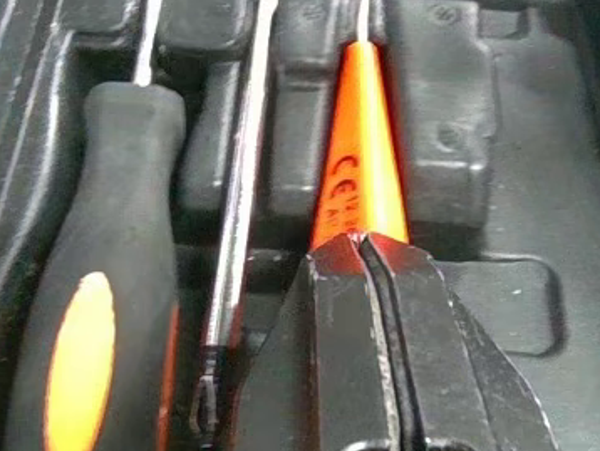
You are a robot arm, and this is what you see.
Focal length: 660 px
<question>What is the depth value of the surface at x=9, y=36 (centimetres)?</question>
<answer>Approximately 11.5 centimetres.</answer>
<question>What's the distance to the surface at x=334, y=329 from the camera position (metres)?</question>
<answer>Roughly 0.068 metres from the viewpoint.</answer>
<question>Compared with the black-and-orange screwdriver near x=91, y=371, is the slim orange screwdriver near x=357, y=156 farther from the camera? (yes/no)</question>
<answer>yes</answer>
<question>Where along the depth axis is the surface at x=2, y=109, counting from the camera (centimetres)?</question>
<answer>It's 10.7 centimetres away.</answer>
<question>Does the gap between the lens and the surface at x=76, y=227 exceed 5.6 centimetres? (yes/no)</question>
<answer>yes</answer>
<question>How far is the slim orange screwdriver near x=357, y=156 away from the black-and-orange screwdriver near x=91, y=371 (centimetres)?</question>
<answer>5.5 centimetres or so.</answer>
